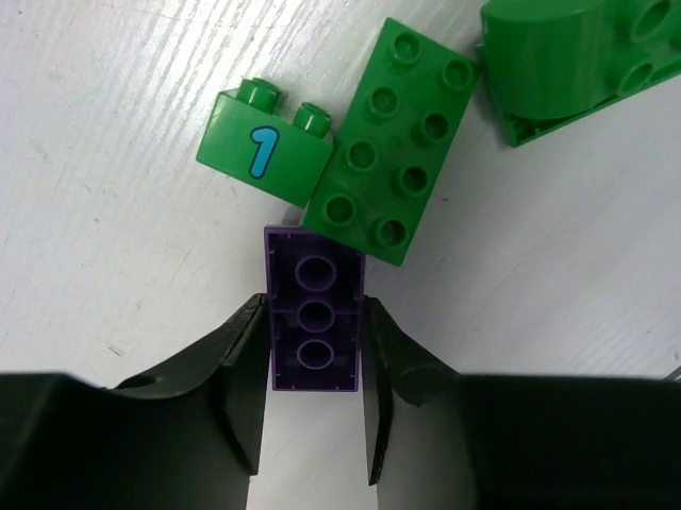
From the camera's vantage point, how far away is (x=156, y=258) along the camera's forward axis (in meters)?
0.154

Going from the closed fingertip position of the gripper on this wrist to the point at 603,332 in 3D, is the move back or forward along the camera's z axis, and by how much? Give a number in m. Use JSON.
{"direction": "forward", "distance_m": 0.019}

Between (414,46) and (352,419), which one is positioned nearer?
(414,46)

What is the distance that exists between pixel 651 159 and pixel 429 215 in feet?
0.249

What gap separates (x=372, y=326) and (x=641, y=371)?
5.59 inches

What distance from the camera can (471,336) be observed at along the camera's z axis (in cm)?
16.9

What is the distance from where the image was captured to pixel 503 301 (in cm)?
16.2

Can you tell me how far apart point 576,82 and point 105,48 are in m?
0.130

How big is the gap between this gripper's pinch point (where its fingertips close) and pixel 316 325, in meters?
0.012

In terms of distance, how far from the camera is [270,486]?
208mm

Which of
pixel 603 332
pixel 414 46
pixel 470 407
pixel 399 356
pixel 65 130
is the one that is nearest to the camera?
pixel 470 407

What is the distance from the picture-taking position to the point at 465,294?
0.528 feet

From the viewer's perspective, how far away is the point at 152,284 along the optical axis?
15.9 cm

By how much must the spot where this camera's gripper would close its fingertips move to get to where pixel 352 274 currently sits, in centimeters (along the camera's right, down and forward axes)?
(1.2, -1.2, -1.0)

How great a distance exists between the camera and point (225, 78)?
0.128 meters

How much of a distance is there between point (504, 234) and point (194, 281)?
0.116 m

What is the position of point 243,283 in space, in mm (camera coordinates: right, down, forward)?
(-34, 9, 159)

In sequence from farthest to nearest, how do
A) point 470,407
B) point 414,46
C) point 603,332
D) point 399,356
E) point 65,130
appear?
point 603,332, point 65,130, point 414,46, point 399,356, point 470,407

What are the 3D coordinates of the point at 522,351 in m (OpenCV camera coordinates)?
(0.079, 0.038, 0.172)

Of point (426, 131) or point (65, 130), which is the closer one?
point (426, 131)

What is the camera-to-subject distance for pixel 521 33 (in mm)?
91

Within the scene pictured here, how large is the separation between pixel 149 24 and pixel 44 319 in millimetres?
120

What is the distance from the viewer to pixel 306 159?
0.357ft

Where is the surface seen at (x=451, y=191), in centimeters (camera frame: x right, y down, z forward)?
(4.1, -2.3, 14.3)

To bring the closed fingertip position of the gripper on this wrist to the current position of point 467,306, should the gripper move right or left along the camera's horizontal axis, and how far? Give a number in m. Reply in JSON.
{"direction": "right", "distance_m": 0.058}

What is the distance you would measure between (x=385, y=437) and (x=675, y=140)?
13.9 centimetres
